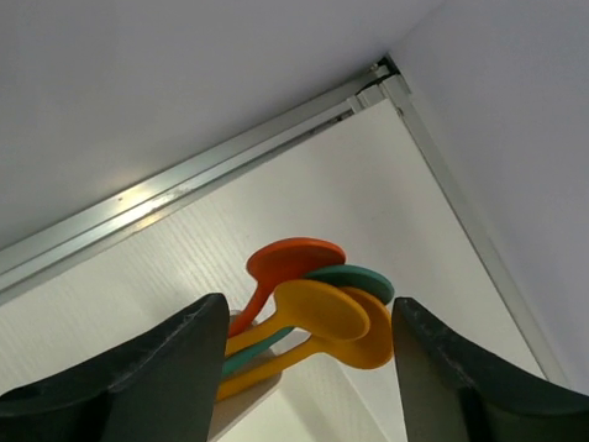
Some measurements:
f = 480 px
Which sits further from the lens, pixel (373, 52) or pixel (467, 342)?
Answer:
pixel (373, 52)
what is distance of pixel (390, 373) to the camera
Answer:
40.4 centimeters
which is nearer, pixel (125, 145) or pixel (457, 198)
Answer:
pixel (125, 145)
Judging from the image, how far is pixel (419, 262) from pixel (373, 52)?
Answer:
19.5 centimeters
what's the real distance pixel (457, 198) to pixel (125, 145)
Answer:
32.4 centimeters
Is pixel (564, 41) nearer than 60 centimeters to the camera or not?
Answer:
yes
